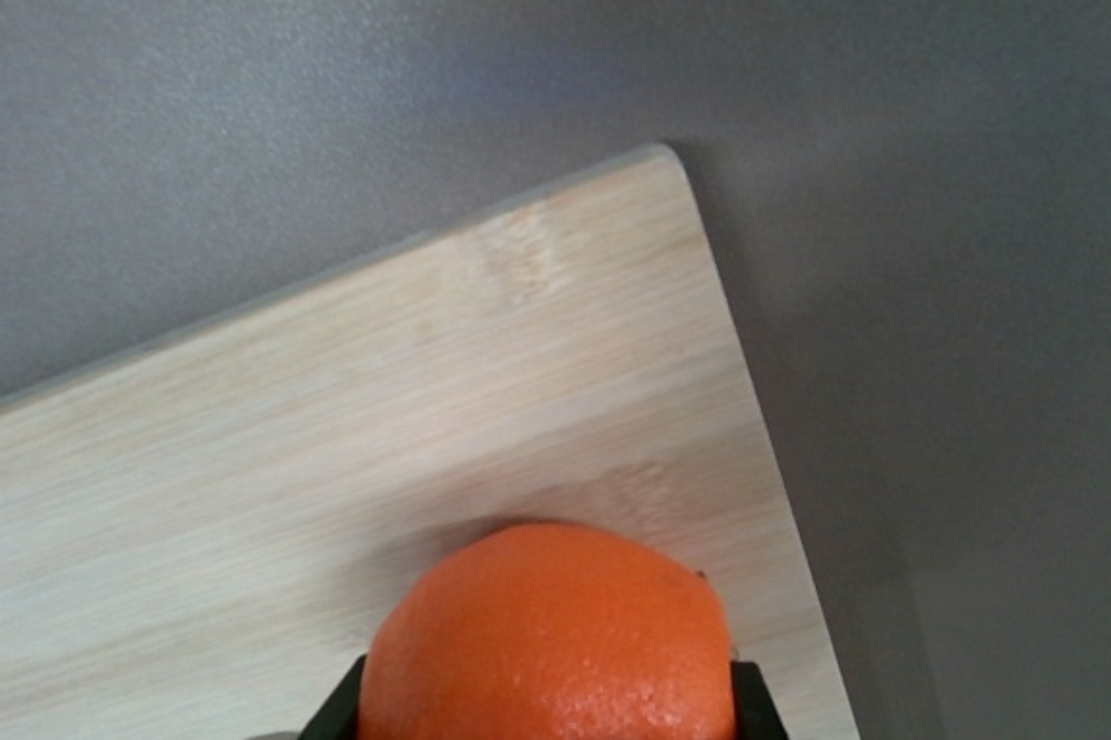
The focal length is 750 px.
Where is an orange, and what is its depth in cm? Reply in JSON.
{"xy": [549, 725], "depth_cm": 11.4}
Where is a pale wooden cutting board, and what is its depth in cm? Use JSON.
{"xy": [209, 511], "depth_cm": 15.7}
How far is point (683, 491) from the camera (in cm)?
15.6
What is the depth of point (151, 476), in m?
0.153
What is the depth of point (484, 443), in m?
0.150
